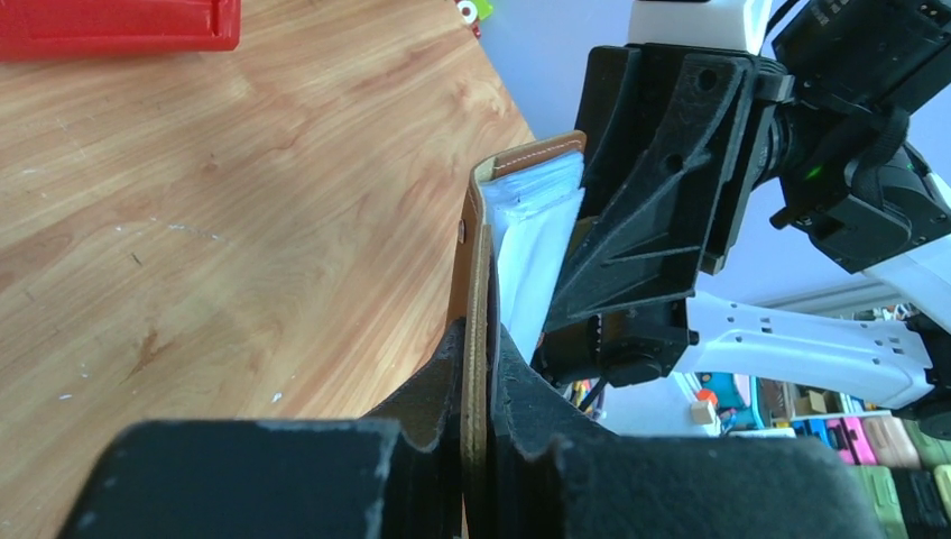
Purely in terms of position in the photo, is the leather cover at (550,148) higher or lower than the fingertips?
higher
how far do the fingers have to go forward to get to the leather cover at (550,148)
about 1.6 in
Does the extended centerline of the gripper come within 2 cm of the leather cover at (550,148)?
nope
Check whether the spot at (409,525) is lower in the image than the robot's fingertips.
yep
